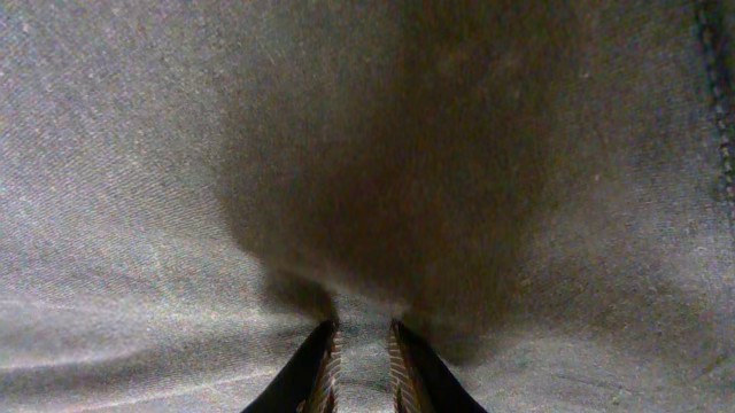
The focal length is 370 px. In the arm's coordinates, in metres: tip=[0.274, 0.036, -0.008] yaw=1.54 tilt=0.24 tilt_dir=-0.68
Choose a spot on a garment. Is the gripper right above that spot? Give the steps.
Garment: at (156, 90)
Where the gripper would land: (365, 327)
Gap right in the image ≈ -0.040 m
Gap up in the image ≈ 0.060 m
Image right, in the arm's axes = (cos(yaw), sin(yaw)) = (cos(1.54), sin(1.54)) = (0.031, 1.000)
Image up, in the arm's axes = (-sin(yaw), cos(yaw)) = (-1.000, 0.031)
Move = gap right × image right + gap up × image up = -0.040 × (0.031, 1.000) + 0.060 × (-1.000, 0.031) = (-0.061, -0.038) m
Target = tip + move = (0.274, 0.036) + (-0.061, -0.038) = (0.213, -0.002) m
Distance to move = √((-0.061)² + (-0.038)²) = 0.072 m
Lined up (within 0.02 m)? 0.072 ≥ 0.02, so no
